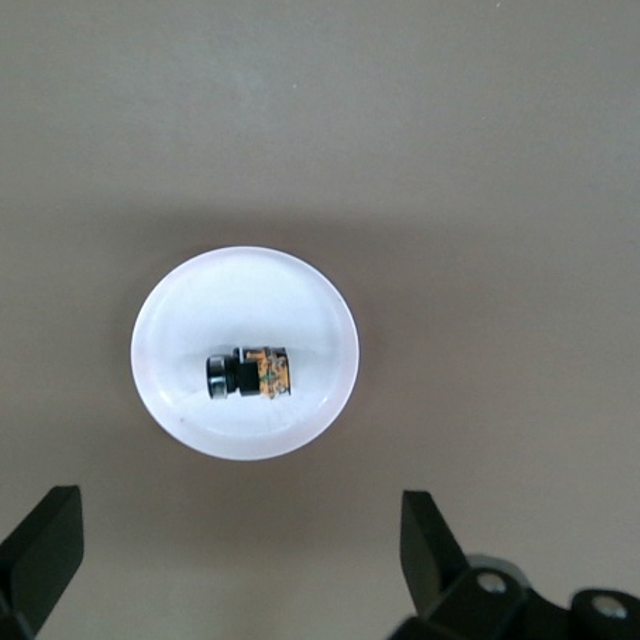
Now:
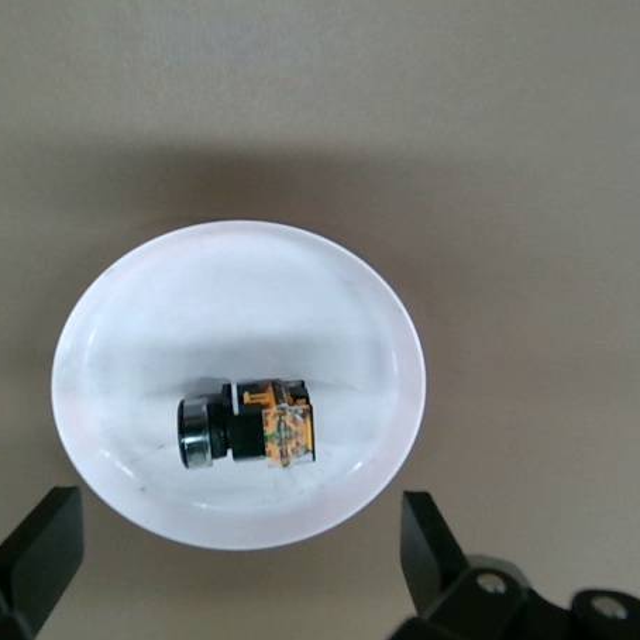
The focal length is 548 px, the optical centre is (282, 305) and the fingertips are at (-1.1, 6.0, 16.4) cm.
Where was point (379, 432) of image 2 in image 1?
[333, 382]
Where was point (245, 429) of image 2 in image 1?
[247, 372]
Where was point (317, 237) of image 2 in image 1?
[292, 257]
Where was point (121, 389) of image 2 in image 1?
[171, 352]
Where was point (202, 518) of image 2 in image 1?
[220, 440]
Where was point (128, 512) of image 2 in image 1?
[174, 433]
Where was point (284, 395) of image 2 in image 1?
[271, 353]
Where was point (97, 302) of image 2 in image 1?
[159, 296]
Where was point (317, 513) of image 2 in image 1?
[294, 437]
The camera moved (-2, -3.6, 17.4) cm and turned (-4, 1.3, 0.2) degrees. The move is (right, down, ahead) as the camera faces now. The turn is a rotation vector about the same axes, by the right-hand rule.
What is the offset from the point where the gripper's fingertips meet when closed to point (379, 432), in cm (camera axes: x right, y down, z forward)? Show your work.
Match in image 1: (333, 382)
Lens distortion: small
Corrected for the turn = (333, 382) rotated by (4, -1.3, -0.2) degrees = (320, 343)
Disparity in y = 343 − 432 = -89 px
Pixels from centre = 343 − 305 = 38 px
Depth = (focal length × move down − pixels from centre × move ahead) / disparity = (548 × (-3.6) − 38 × 17.4) / (-89) = (-1972.8 − 661.2) / (-89) = -2634 / (-89) = 29.6 cm
Right of the camera = (x − centre x) × depth / focal length = (379 − 282) × 29.6 / 548 = 5.2 cm
Down from the camera = (y − centre y) × depth / focal length = (432 − 305) × 29.6 / 548 = 6.9 cm
From the fingertips = (right, down, depth) − fingertips = (5.2, 6.9, 29.6) − (-1.1, 6.0, 16.4) = (6.3, 0.9, 13.2) cm
Would the fingertips close on that exact spot? no
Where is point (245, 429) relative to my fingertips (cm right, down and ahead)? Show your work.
Match in image 1: (247, 372)
Lens distortion: small
Corrected for the turn = (247, 372) rotated by (4, -1.3, -0.2) degrees = (235, 334)
Disparity in y = 334 − 429 = -95 px
Pixels from centre = 334 − 305 = 29 px
Depth = (focal length × move down − pixels from centre × move ahead) / disparity = (548 × (-3.6) − 29 × 17.4) / (-95) = (-1972.8 − 504.6) / (-95) = -2477.4 / (-95) = 26.1 cm
Right of the camera = (x − centre x) × depth / focal length = (245 − 282) × 26.1 / 548 = -1.8 cm
Down from the camera = (y − centre y) × depth / focal length = (429 − 305) × 26.1 / 548 = 5.9 cm
From the fingertips = (right, down, depth) − fingertips = (-1.8, 5.9, 26.1) − (-1.1, 6.0, 16.4) = (-0.7, -0.1, 9.7) cm
Would the fingertips close on that exact spot? no
